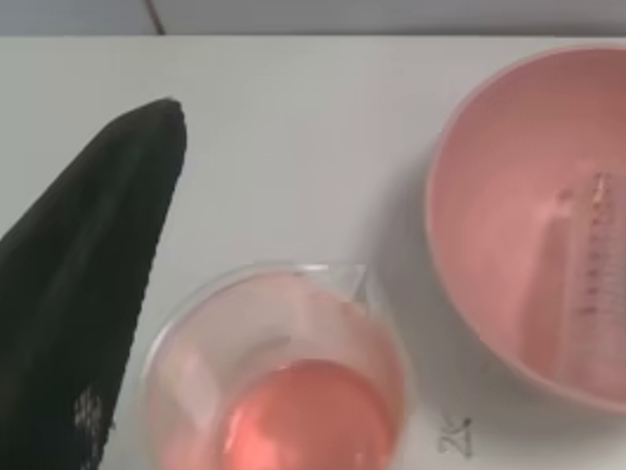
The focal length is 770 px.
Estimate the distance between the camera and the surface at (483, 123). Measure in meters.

0.303 meters

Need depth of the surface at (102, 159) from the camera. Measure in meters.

0.103 meters

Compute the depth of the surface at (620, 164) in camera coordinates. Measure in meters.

0.328 meters

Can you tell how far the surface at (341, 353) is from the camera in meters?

0.332 meters

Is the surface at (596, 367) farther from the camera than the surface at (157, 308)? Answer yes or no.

no

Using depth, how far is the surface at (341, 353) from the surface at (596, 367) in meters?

0.105 meters

